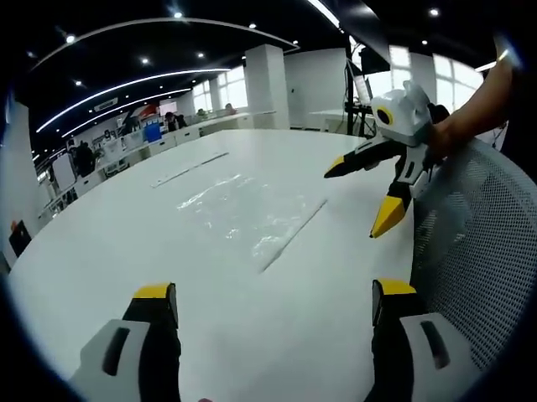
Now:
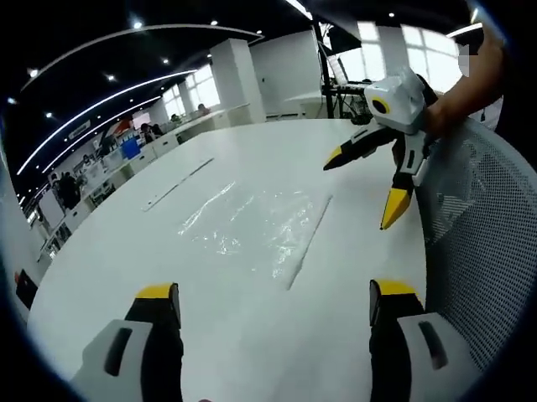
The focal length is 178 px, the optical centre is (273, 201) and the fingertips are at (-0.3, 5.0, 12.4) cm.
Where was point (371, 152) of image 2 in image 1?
[374, 165]
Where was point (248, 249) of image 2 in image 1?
[237, 233]
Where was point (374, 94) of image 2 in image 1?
[379, 103]
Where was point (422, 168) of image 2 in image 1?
[421, 180]
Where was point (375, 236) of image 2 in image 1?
[364, 243]
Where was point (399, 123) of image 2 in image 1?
[402, 134]
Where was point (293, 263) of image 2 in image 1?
[273, 249]
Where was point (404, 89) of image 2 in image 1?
[409, 100]
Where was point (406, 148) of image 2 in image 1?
[406, 160]
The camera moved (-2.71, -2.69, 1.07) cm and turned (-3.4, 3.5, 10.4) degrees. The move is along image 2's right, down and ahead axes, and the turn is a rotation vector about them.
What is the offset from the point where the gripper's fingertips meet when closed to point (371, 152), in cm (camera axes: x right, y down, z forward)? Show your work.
In image 1: (374, 165)
Lens distortion: too large to triangulate
Depth ≈ 26.8 cm
Right of the camera ≈ 17.1 cm
Down from the camera ≈ -8.7 cm
Offset = (right, down, depth) − fingertips = (17.1, -8.7, 26.8) − (-0.3, 5.0, 12.4) = (17.4, -13.7, 14.4) cm
Between the fingers? no
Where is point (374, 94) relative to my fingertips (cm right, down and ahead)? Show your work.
In image 1: (379, 103)
Lens distortion: too large to triangulate
Depth ≈ 17.9 cm
Right of the camera ≈ 13.7 cm
Down from the camera ≈ -14.6 cm
Offset = (right, down, depth) − fingertips = (13.7, -14.6, 17.9) − (-0.3, 5.0, 12.4) = (14.0, -19.6, 5.5) cm
Between the fingers? no
